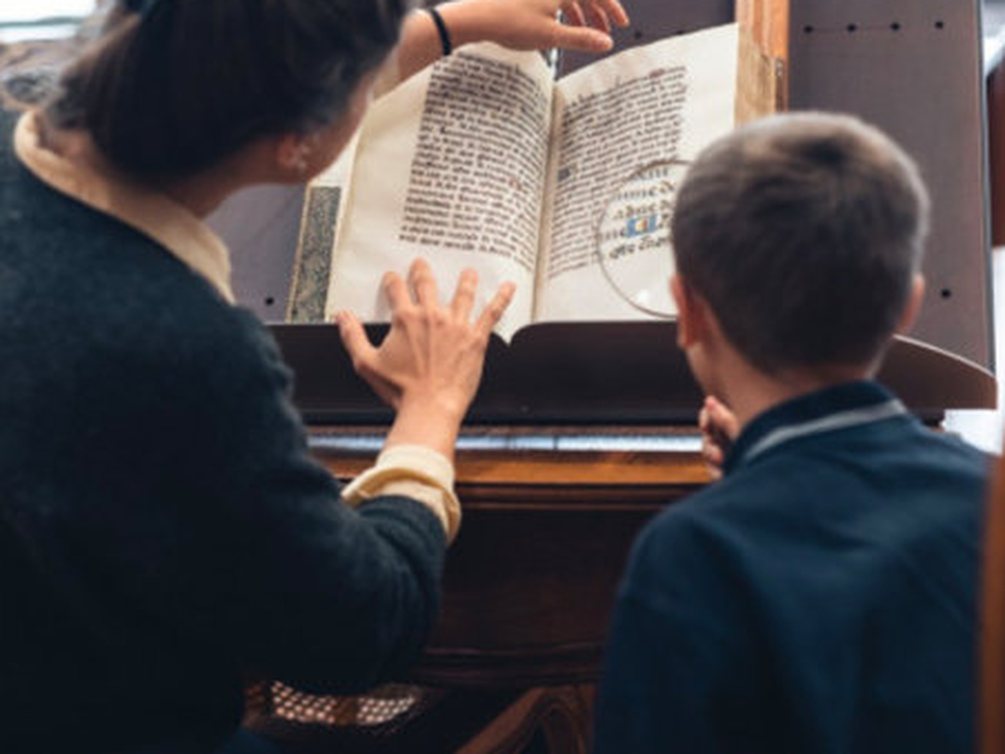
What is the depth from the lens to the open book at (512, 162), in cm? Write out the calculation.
Edge pixels: (289, 316), (736, 28)
True size parallel to the image plane ≈ 43.4 cm
Size in the image = √((736 − 289)² + (316 − 28)²) = 532 px
Focal length ≈ 1770 px
Distance = focal length × true size ÷ size in the image = 1770 × 43.4 ÷ 532 = 144.4 cm
